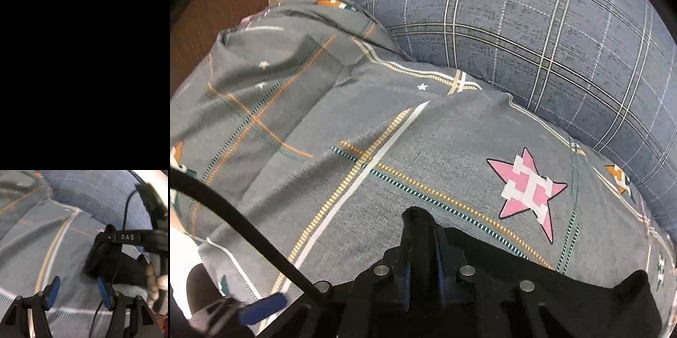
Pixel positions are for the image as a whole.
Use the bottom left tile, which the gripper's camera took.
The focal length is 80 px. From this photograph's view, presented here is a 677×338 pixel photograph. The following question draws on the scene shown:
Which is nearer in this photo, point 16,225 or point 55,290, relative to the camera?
point 55,290

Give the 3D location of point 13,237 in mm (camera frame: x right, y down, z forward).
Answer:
(-148, -38, 116)

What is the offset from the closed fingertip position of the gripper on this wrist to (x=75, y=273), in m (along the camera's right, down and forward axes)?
(-0.007, 0.000, 0.024)

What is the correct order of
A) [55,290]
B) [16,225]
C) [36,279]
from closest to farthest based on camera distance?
[55,290] → [36,279] → [16,225]

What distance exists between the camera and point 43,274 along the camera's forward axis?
4.81 inches

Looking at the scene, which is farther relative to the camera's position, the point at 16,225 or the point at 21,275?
the point at 16,225

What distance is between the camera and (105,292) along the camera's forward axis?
81 millimetres

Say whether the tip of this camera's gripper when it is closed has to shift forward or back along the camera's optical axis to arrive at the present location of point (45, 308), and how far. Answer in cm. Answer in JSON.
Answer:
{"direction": "back", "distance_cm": 7.3}

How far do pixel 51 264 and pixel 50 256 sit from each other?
0.051ft

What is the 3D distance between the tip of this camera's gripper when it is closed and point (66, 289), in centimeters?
3.2

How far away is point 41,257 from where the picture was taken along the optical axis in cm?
13.5

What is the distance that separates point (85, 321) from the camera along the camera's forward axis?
0.113 meters

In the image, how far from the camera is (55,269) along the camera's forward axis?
13.9 cm

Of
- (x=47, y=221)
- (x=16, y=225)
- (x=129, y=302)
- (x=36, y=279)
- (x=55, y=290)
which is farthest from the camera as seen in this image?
(x=47, y=221)

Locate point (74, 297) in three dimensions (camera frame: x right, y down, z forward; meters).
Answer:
(-0.016, 0.078, 0.127)

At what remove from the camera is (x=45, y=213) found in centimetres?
21.0

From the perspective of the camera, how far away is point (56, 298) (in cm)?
11.1

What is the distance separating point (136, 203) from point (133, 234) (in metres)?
0.511

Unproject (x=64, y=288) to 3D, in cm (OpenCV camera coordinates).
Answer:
(-3.3, 6.0, 12.8)

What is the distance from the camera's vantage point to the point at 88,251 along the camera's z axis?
0.204 metres

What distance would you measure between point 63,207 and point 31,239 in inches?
9.70

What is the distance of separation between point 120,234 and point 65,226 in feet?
0.538

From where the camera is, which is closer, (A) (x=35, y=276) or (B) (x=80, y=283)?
(A) (x=35, y=276)

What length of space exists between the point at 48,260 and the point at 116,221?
0.450 metres

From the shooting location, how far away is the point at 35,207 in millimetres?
202

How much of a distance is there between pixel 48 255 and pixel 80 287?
87mm

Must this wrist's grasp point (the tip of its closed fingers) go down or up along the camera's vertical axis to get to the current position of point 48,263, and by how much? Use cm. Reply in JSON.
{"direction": "up", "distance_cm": 2.2}
